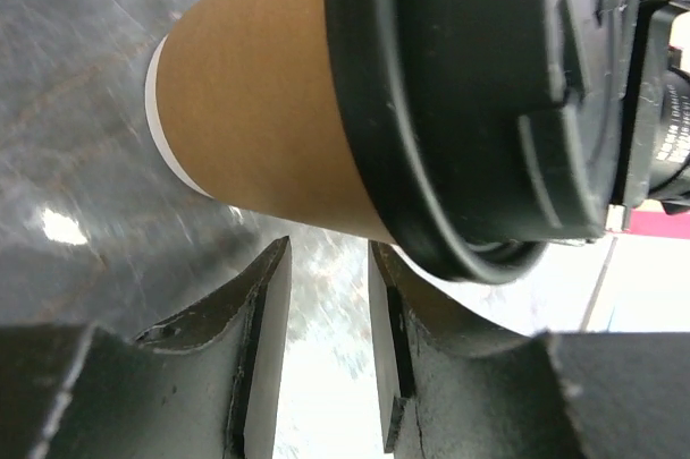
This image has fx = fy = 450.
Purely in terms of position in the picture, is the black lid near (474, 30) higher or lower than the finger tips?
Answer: higher
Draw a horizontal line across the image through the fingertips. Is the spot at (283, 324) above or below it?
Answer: below
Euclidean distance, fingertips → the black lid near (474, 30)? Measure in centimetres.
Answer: 10 centimetres
